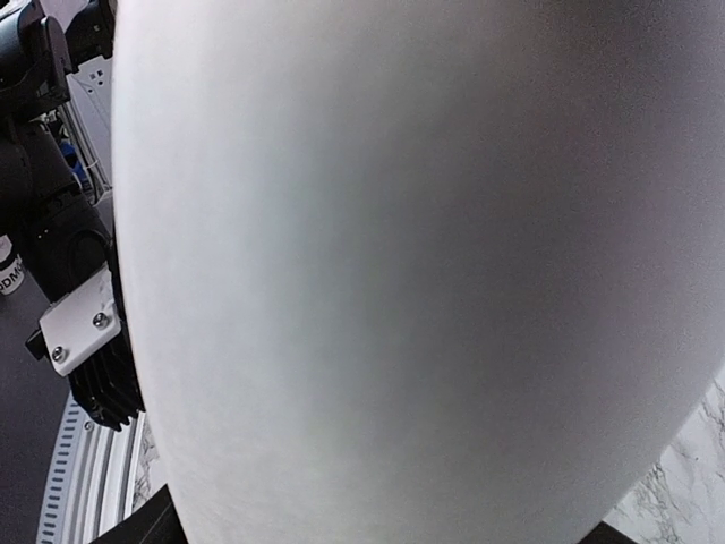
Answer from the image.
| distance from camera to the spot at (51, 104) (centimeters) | 16.8 |
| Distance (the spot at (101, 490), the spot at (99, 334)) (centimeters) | 29.1 |
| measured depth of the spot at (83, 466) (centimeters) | 30.9 |
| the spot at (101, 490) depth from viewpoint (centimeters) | 29.1 |
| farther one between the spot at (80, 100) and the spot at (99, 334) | spot at (80, 100) |
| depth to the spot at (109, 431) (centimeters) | 34.3 |
